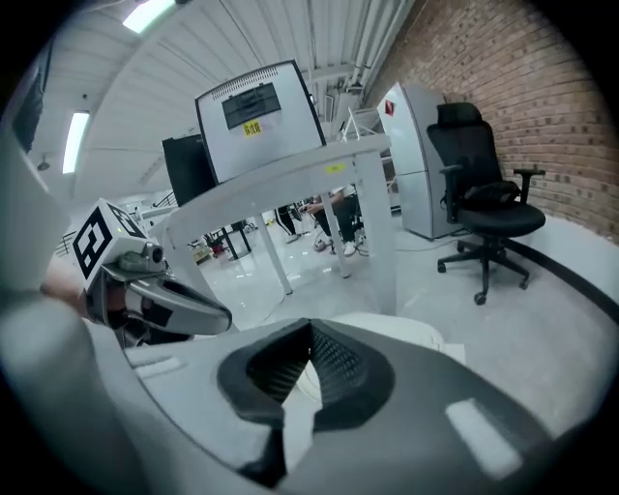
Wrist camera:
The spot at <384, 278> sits 33.4 cm from the camera.
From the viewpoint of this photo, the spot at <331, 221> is 103.5 cm away.
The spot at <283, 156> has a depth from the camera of 44.7 cm.
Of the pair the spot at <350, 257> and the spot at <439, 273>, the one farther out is the spot at <350, 257>.
